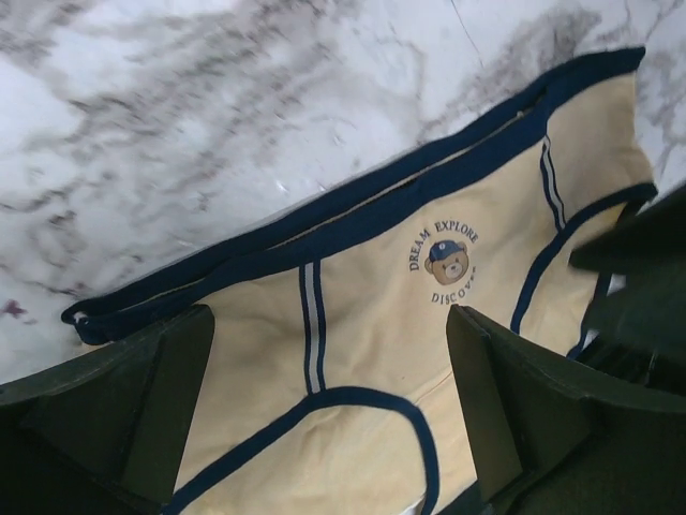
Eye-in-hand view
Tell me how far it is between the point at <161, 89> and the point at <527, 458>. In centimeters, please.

Looks like 14.0 centimeters.

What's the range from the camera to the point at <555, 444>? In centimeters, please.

It's roughly 7.3 centimeters from the lens.

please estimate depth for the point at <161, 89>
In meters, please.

The camera is 0.129 meters from the point at <161, 89>.

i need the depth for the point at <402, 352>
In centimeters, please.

Around 20.4 centimeters.

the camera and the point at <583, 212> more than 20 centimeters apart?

Yes

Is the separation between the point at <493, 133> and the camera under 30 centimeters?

Yes

